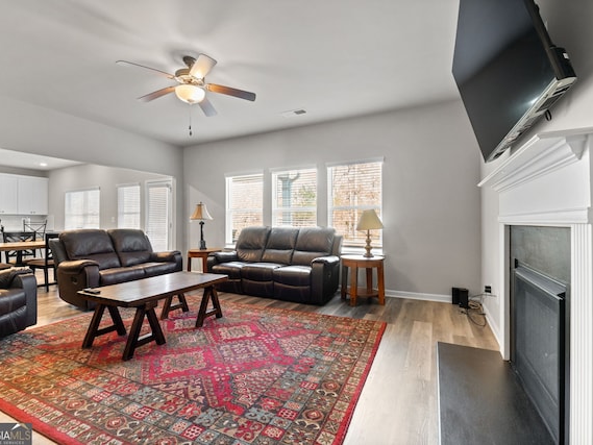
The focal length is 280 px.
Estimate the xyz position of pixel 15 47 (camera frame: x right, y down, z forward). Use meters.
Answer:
(-2.56, -1.60, 2.59)

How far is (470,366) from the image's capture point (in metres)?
1.99

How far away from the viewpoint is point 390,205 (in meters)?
4.13

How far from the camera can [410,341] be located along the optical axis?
8.25 ft

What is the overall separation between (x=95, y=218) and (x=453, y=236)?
839 centimetres

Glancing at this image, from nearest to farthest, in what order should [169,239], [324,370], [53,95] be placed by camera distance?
[324,370]
[53,95]
[169,239]

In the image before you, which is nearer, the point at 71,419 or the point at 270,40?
the point at 71,419

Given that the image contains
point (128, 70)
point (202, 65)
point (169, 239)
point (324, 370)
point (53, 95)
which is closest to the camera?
point (324, 370)

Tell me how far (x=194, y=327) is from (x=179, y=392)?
112 centimetres

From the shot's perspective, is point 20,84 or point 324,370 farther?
point 20,84

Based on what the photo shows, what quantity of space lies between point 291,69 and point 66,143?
143 inches

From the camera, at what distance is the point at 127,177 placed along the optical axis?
6817mm

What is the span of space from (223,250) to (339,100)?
3.16 meters

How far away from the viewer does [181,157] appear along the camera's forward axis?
6.08 metres

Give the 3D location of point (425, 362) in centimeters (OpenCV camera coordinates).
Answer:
(98, 106, 213)

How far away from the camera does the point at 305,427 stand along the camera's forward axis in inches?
57.9

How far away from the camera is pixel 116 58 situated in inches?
109

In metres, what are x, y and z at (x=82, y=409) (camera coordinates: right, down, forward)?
(-1.23, 1.07, 1.63)

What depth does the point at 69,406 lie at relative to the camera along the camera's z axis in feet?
5.41

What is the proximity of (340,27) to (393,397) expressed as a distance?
2.77 meters

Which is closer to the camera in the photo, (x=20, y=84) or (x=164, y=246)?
(x=20, y=84)

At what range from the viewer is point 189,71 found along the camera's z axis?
8.75 ft

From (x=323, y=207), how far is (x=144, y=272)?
283 centimetres
